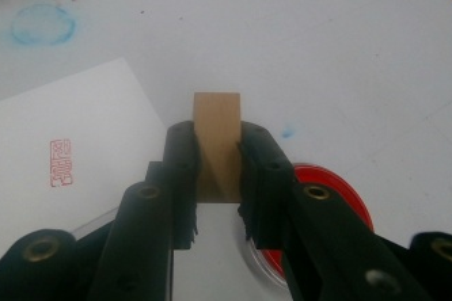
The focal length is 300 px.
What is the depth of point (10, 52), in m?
0.22
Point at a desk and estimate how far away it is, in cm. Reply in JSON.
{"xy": [325, 37], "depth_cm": 26.6}
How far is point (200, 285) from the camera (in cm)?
16.9
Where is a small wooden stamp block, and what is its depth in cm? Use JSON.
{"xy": [216, 144], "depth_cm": 9.7}
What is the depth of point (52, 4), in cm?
24.3
